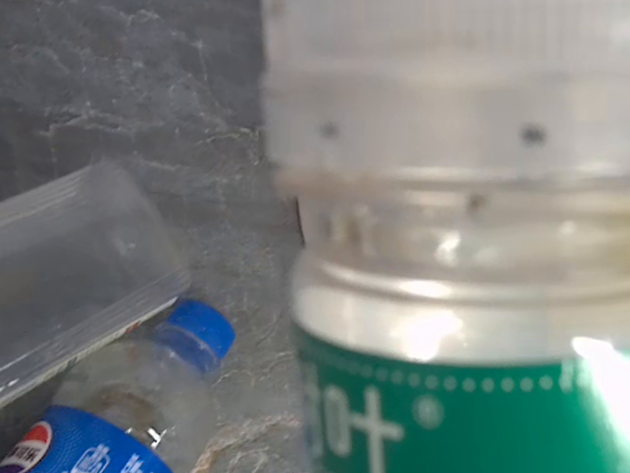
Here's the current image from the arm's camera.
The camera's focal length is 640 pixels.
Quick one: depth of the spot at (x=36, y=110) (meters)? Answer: 0.362 m.
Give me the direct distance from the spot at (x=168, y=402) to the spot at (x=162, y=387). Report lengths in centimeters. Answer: 0.7 cm.
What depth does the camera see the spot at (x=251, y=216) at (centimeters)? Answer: 40.2 cm.
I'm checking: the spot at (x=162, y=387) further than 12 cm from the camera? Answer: Yes.
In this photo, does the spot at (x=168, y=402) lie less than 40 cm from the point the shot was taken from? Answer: Yes.
